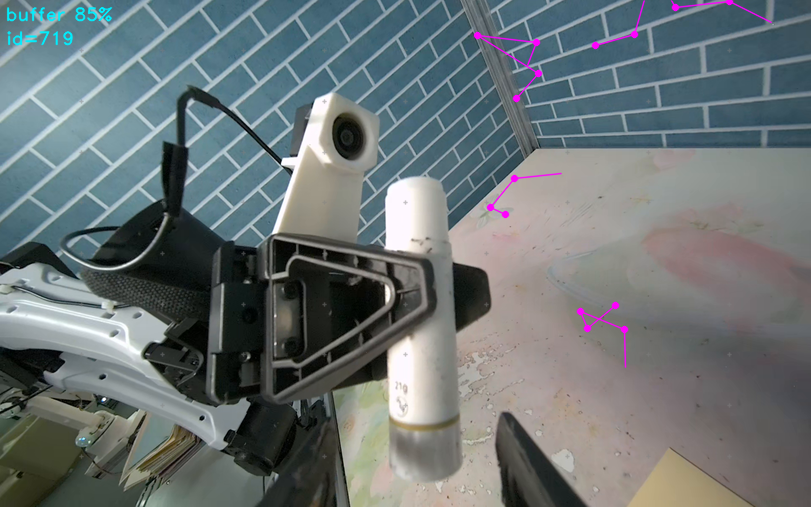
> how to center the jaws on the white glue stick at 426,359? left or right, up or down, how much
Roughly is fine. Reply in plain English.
6mm right and 22mm up, roughly.
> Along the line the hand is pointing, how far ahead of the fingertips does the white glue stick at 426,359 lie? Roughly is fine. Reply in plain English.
Estimated 7mm.
